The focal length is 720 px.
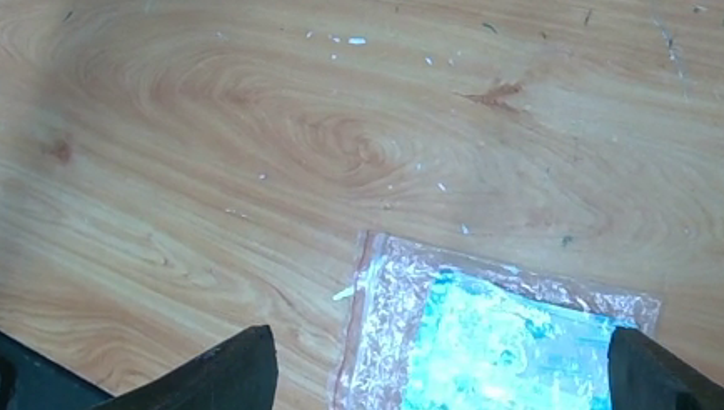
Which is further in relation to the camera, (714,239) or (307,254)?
(307,254)

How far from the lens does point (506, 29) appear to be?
0.29 m

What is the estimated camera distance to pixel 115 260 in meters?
0.40

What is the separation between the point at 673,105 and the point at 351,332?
0.17m

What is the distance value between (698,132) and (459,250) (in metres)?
0.10

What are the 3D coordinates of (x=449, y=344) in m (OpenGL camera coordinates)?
(0.037, -0.058, -0.293)

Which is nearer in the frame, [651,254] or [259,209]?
[651,254]

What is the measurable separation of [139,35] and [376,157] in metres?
0.16

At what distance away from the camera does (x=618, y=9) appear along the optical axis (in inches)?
10.56

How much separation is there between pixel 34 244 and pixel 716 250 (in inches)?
14.58

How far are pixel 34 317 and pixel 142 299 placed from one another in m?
0.09

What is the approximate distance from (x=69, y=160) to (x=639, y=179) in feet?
1.03

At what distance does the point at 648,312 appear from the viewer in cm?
25.4

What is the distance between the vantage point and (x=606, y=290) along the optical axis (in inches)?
10.35

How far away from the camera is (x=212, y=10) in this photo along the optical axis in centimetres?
37.8

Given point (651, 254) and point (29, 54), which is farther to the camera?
point (29, 54)

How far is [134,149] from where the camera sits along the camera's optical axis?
0.40 meters

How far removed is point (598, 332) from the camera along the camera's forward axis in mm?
260

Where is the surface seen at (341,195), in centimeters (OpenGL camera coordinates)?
(-0.8, 0.4, -33.1)

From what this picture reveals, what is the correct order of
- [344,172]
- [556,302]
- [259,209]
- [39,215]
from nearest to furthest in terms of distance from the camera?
[556,302]
[344,172]
[259,209]
[39,215]

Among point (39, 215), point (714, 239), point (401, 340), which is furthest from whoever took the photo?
point (39, 215)

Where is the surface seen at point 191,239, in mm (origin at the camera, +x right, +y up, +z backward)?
(-84, -18, -377)

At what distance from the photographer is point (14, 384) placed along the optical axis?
0.44m
